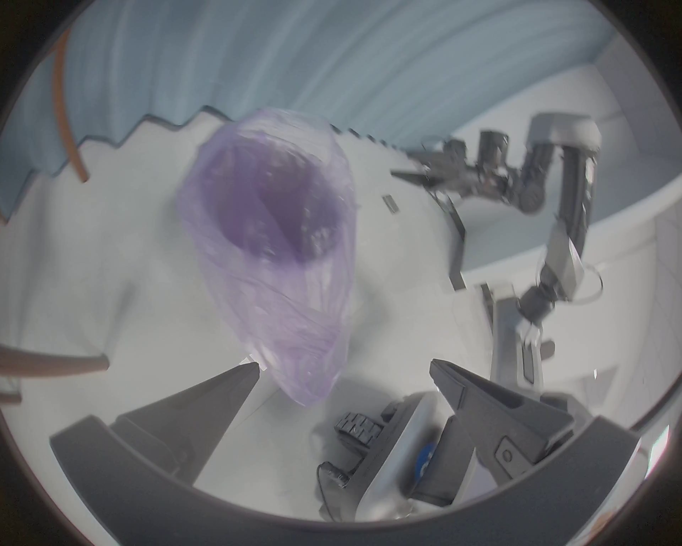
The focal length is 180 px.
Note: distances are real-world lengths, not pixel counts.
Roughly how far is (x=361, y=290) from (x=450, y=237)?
1504mm

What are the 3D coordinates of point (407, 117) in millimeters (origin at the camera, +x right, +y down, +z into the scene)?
(437, -1020, 941)

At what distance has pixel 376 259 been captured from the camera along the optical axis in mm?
727

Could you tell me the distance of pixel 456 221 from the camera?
1.962 meters

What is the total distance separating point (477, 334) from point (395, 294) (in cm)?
137.1

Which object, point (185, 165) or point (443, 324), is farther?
point (443, 324)

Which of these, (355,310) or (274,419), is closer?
(274,419)

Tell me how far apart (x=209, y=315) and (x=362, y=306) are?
1.447ft

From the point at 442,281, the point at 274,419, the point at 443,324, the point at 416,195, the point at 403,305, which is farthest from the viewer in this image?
the point at 416,195

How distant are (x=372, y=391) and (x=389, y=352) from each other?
0.158 metres

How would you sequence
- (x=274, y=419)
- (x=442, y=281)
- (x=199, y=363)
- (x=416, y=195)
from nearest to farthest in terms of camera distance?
(x=199, y=363) → (x=274, y=419) → (x=442, y=281) → (x=416, y=195)

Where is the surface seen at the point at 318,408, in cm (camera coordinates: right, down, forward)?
(-5.5, 34.0, 40.1)

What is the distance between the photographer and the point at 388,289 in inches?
28.37

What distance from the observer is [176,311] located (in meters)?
0.280

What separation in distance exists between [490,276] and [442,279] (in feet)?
1.212

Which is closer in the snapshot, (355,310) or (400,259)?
(355,310)

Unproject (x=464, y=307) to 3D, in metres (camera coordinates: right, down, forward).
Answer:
(1.034, 0.280, 1.343)

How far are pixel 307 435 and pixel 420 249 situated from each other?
1.037 metres

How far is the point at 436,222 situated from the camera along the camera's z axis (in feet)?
4.803

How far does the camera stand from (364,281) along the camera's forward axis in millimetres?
641

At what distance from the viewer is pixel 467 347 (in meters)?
1.192

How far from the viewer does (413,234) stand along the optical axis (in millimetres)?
1046

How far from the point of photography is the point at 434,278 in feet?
3.484
